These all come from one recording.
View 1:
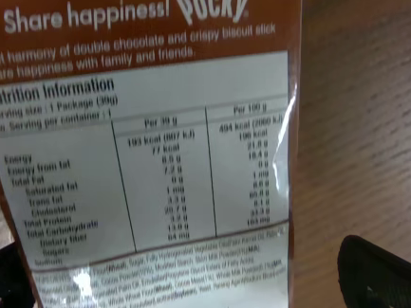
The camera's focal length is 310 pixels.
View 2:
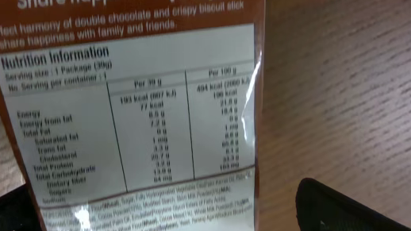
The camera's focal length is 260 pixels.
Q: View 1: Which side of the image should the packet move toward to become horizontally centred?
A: Right.
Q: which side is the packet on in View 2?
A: Left.
